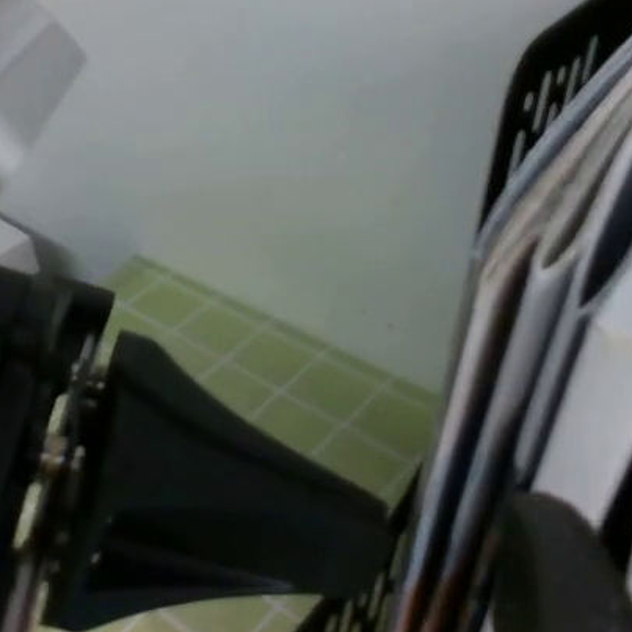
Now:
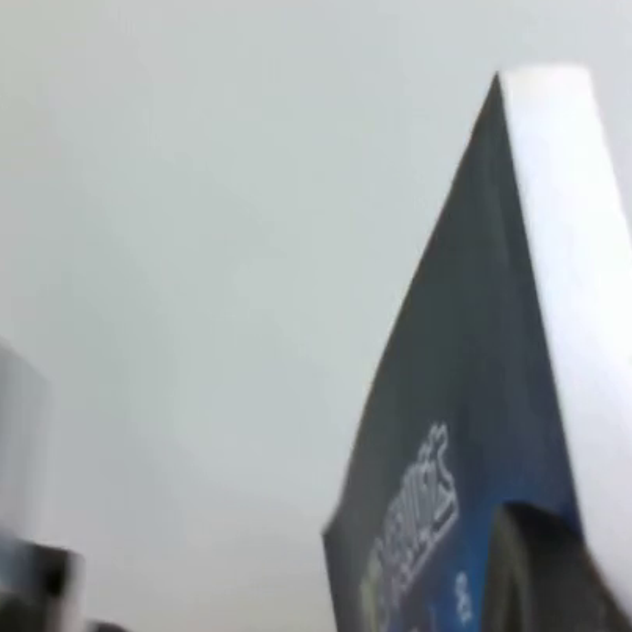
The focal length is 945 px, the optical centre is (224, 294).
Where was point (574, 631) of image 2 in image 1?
on the gripper
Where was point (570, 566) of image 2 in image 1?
on the gripper
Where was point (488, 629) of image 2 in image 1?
on the gripper
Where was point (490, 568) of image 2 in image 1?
on the gripper
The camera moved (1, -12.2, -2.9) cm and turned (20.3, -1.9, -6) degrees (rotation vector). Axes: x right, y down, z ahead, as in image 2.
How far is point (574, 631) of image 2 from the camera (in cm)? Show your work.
Same point in image 1: it moves with the camera, so can't triangulate
Depth ≈ 8.3 cm
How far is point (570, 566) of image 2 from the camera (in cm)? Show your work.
Same point in image 1: it moves with the camera, so can't triangulate
Depth ≈ 9.3 cm
